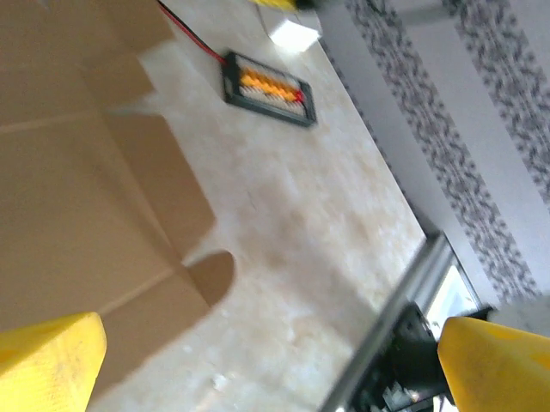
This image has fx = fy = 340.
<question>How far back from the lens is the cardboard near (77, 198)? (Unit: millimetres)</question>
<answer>Around 265 millimetres.</answer>
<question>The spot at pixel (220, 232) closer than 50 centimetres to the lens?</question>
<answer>Yep.</answer>
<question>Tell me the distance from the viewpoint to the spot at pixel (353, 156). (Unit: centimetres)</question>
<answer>Roughly 54.3 centimetres.</answer>
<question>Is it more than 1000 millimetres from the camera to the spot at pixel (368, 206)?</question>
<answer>Nope.</answer>
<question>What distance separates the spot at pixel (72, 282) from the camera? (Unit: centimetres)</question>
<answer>I'd estimate 24.6 centimetres.</answer>
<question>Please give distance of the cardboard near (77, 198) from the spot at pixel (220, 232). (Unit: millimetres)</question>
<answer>130 millimetres or so.</answer>
